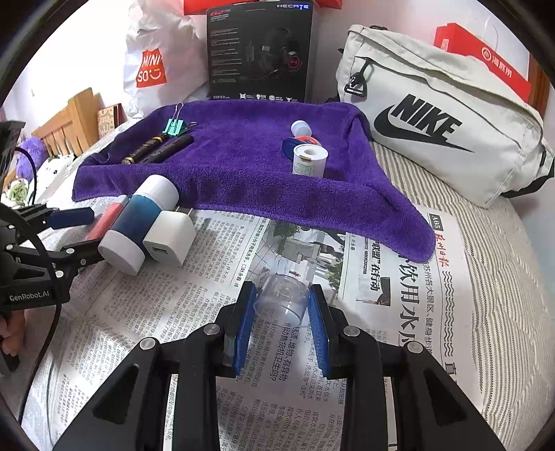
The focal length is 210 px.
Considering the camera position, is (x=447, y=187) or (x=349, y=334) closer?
(x=349, y=334)

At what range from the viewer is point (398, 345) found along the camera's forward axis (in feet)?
0.338

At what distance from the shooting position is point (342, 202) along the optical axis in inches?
5.62

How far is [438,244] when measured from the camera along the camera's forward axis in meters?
0.148

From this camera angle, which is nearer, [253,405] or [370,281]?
[253,405]

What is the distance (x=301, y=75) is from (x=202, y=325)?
0.409m

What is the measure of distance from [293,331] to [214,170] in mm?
120

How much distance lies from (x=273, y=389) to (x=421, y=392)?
0.235 ft

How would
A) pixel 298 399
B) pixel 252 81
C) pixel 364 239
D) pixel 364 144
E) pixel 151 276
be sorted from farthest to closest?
pixel 252 81
pixel 364 144
pixel 364 239
pixel 151 276
pixel 298 399

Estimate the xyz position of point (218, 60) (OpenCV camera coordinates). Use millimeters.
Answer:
(-130, -356, 311)

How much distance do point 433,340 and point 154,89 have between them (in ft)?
1.826

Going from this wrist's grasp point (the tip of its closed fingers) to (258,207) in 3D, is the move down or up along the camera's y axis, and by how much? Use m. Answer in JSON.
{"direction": "up", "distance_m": 0.058}

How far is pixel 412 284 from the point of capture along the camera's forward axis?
129mm

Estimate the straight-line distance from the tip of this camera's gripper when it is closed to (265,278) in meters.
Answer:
0.016

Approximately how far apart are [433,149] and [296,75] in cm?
27.1

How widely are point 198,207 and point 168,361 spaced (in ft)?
0.436

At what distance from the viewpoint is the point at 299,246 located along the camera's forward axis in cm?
15.2

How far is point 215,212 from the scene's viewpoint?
170 mm

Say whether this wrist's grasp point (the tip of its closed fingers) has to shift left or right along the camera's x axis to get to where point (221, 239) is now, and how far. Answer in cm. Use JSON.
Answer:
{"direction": "left", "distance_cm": 4.6}

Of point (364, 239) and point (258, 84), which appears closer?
point (364, 239)

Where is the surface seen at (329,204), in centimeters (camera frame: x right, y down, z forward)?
(3.3, -2.2, 14.6)

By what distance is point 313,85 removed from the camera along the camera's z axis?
0.377 m

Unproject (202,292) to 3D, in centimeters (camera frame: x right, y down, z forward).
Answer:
(-5.0, 3.5, 12.5)

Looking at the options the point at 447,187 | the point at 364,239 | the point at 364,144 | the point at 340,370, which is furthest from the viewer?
the point at 447,187

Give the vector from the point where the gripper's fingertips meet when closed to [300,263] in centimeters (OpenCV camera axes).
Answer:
(1.1, -1.8, 1.3)

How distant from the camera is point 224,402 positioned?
0.079 metres

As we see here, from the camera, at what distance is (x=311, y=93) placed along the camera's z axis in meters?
0.395
